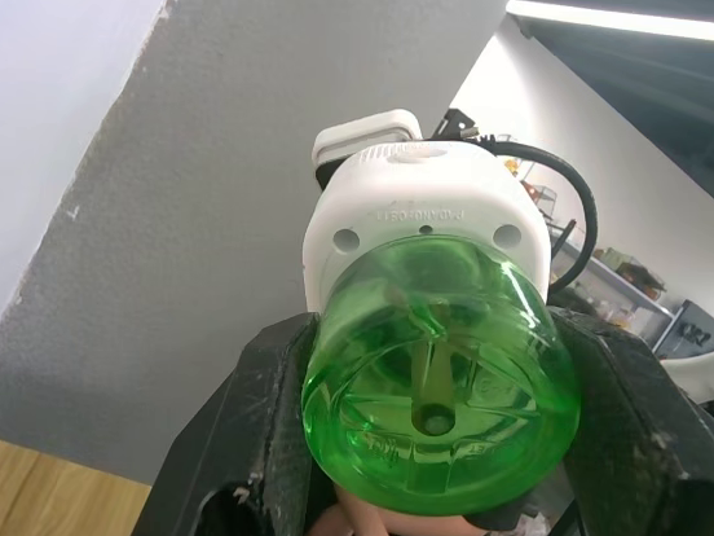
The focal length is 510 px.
Please check if the green liquid bottle at pixel (441, 396)'s width goes beyond 3 cm. Write 1 for yes and 0 for no.
=> 1
What's the depth of the green liquid bottle at pixel (441, 396) in this frame (cm)?
=> About 7.9 cm
